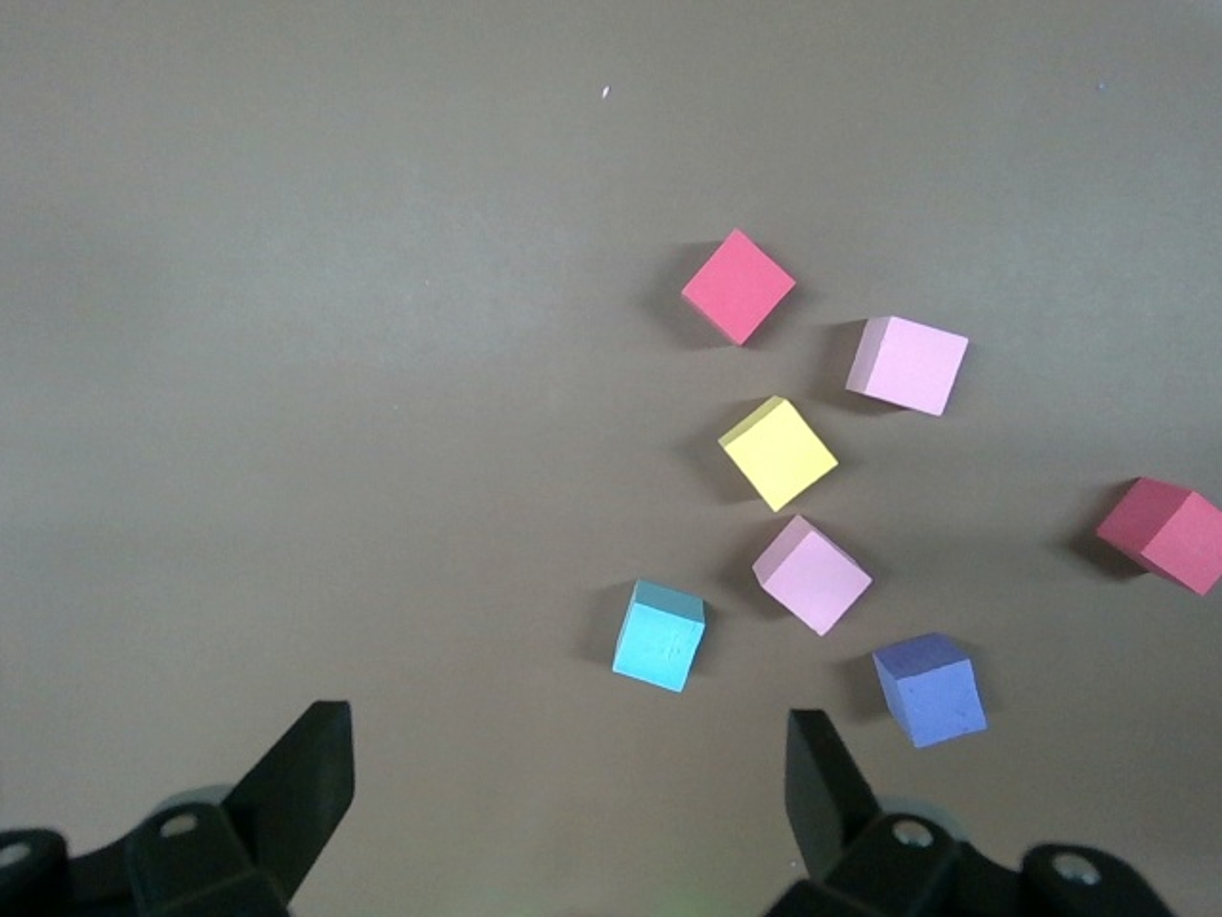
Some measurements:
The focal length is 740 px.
Horizontal move in the image needed to bring the pinkish-red block at (1165, 524) to the matte purple foam cube at (909, 362): left.
to get centred horizontally in the frame, the pink block at (804, 572) needs to go left.
The purple block at (927, 677) is placed, relative to the pinkish-red block at (1165, 524), to the left in this shot.
the on-screen vertical direction for getting the matte purple foam cube at (909, 362) to the pinkish-red block at (1165, 524) is down
For the pink block at (804, 572) versus the matte purple foam cube at (909, 362) in the camera frame, the vertical direction is down.
